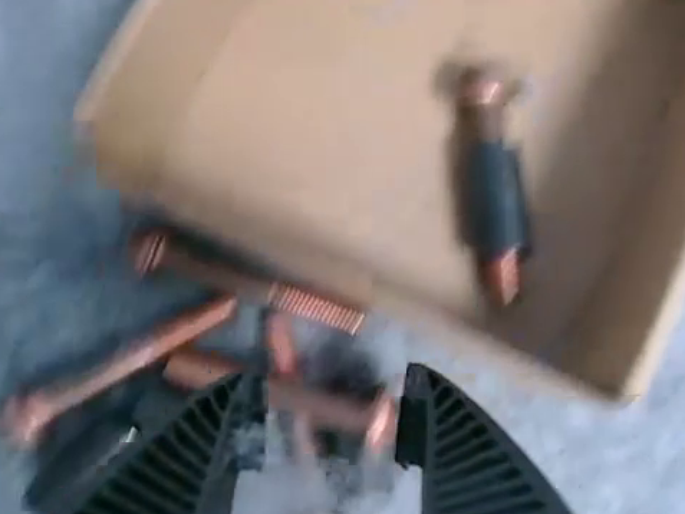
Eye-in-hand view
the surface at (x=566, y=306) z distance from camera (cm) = 20.3
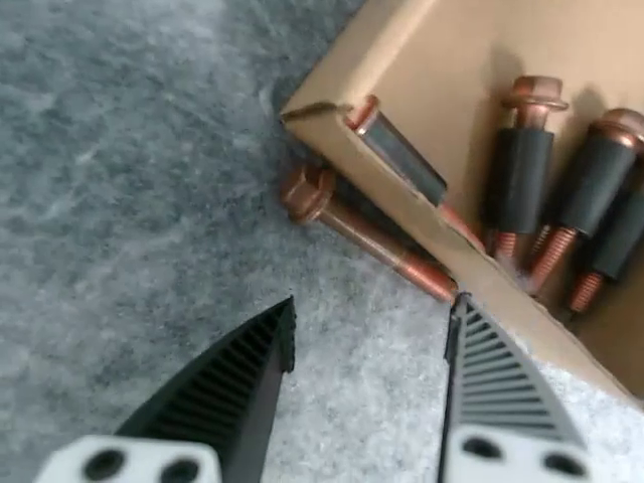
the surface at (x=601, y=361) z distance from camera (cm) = 17.0
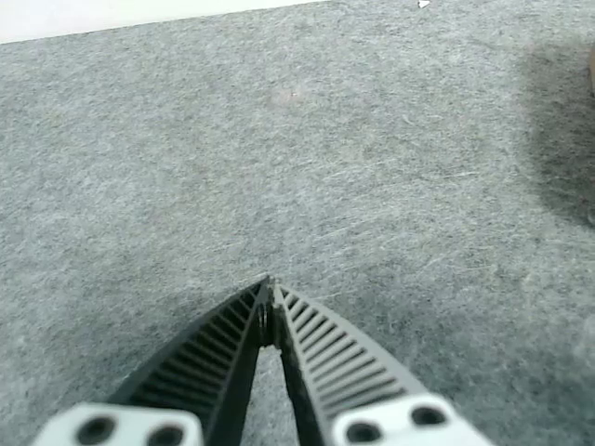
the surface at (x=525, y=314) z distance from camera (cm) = 18.3
